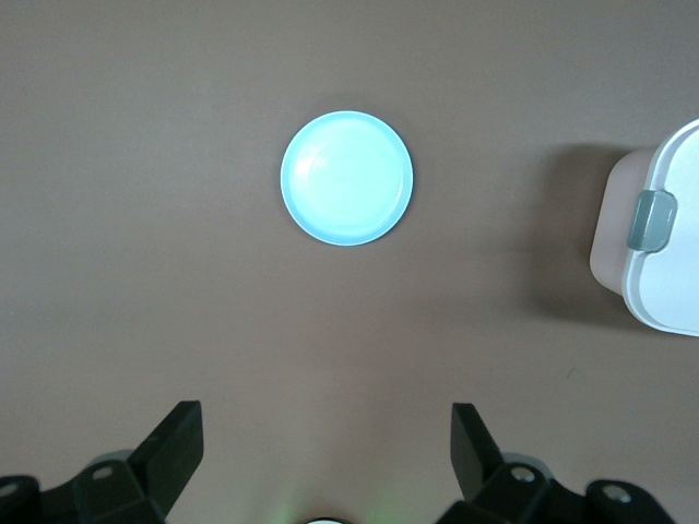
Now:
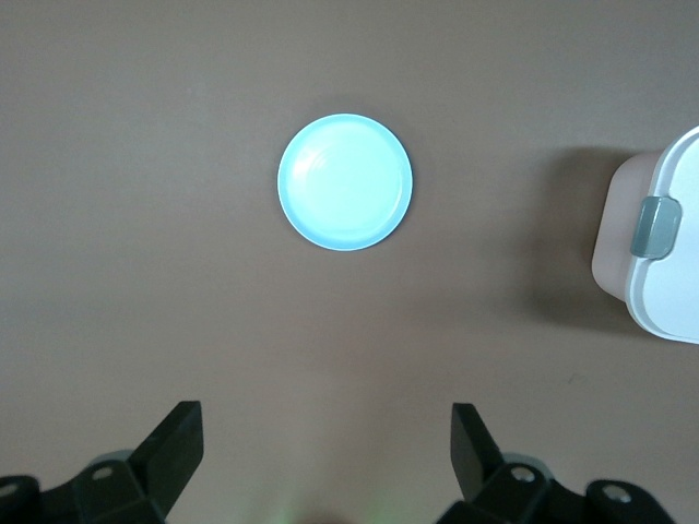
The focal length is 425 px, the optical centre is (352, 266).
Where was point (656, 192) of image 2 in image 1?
[652, 186]
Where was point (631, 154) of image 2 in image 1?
[628, 150]
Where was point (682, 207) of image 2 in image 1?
[677, 201]
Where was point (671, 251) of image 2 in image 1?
[666, 244]
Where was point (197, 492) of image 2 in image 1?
[199, 487]
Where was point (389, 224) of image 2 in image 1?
[390, 219]
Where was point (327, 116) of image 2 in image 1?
[328, 113]
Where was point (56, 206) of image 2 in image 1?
[62, 203]
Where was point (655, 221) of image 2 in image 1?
[651, 214]
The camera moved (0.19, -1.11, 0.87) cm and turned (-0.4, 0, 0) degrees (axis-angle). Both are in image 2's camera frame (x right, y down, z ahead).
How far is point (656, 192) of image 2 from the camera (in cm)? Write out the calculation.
In image 1: (652, 186)
Lens distortion: small
With the camera's turn undone = (652, 186) rotated by (0.4, 0, 0) degrees = (652, 183)
Disparity in y = 183 − 192 = -9 px, too small to triangulate
Depth by eye ≈ 44.1 cm
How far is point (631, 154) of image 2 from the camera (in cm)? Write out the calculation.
In image 1: (628, 150)
Lens distortion: small
With the camera's turn undone = (628, 150) rotated by (0.4, 0, 0) degrees = (629, 147)
Disparity in y = 147 − 154 = -7 px, too small to triangulate
Depth by eye ≈ 57.3 cm
